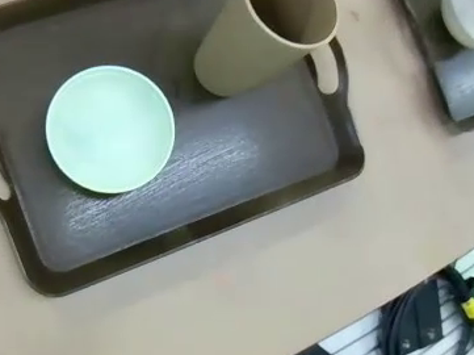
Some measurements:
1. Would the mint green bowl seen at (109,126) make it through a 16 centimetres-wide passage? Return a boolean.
true
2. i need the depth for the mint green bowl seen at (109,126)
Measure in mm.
Seen from the camera, the mint green bowl seen at (109,126) lies at a depth of 432 millimetres.
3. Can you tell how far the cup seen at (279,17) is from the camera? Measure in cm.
In camera coordinates, the cup seen at (279,17) has a depth of 42.2 centimetres.
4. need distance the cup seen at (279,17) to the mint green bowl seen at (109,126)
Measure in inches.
The 3D distance between the cup seen at (279,17) and the mint green bowl seen at (109,126) comes to 7.6 inches.
